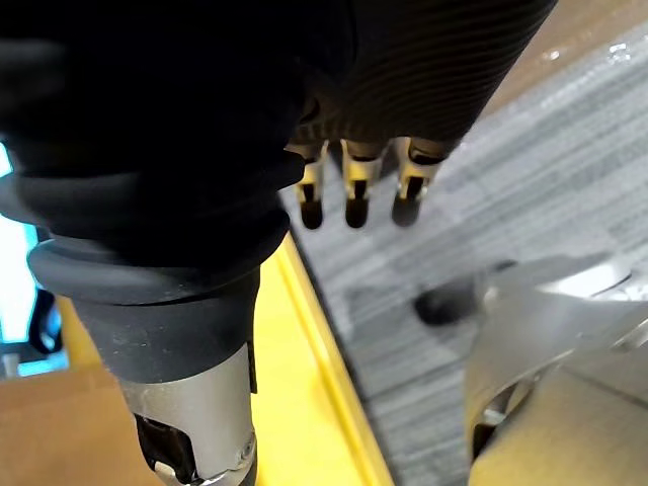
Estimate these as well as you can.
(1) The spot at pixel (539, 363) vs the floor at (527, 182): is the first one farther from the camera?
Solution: Nope.
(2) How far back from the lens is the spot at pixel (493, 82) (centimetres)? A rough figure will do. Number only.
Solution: 8
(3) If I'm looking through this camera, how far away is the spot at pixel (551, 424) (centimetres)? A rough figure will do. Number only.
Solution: 10
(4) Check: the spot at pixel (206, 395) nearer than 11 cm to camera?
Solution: Yep.
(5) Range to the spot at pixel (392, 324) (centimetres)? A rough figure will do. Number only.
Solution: 59
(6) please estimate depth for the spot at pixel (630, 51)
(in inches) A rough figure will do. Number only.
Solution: 19
